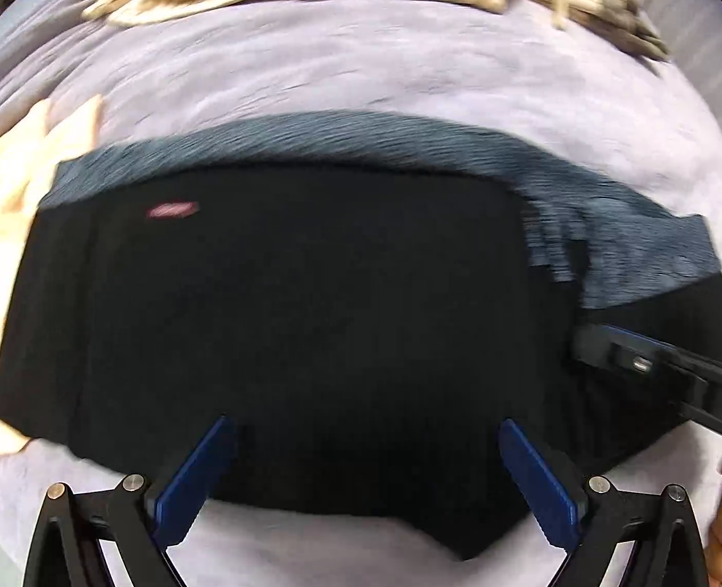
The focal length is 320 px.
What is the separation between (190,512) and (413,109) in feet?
0.74

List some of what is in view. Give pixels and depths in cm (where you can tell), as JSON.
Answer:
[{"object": "pants", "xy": [285, 322]}, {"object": "bed", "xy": [363, 74], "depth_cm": 17.8}]

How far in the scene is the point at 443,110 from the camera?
6.93 inches

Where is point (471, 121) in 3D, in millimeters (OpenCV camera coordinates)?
(70, -112, 175)

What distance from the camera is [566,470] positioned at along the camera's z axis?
63 millimetres

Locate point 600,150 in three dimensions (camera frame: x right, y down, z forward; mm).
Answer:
(186, -118, 179)

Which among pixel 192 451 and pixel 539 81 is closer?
pixel 192 451

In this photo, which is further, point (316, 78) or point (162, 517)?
point (316, 78)

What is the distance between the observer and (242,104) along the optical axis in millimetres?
171

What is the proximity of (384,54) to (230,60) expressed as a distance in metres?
0.11

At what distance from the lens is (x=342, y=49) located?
0.18 m

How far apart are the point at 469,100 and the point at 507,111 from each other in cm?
2.8

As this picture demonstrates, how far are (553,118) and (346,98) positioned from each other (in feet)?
0.49

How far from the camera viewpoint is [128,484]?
57 mm

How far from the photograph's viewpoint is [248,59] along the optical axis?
17.8 centimetres

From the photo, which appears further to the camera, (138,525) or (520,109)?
(520,109)

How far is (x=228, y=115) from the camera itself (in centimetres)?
16.9

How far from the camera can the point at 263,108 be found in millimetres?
171
